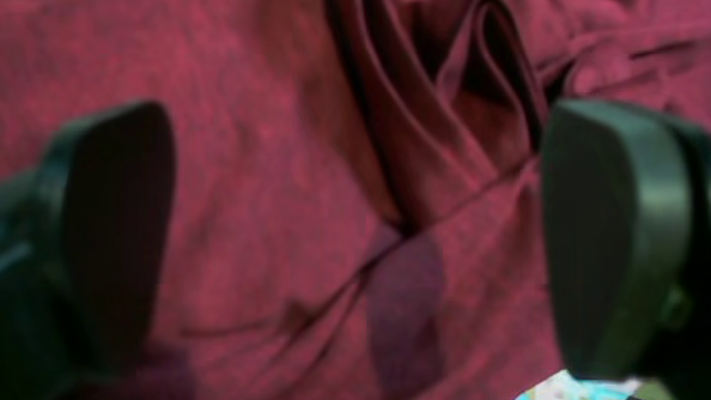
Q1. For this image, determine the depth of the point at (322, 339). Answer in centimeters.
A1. 19.5 centimeters.

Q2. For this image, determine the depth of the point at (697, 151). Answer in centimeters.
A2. 7.5 centimeters.

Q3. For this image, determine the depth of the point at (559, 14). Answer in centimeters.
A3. 23.9 centimeters.

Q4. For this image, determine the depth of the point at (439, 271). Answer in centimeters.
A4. 20.9 centimeters.

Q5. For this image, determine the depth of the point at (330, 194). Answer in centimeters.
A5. 19.8 centimeters.

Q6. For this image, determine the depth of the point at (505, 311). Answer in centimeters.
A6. 21.8 centimeters.

